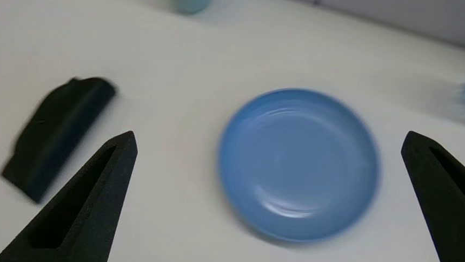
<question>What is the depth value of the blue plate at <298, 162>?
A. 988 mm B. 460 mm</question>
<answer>B</answer>
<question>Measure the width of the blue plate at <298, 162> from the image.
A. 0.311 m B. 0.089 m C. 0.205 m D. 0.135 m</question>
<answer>C</answer>
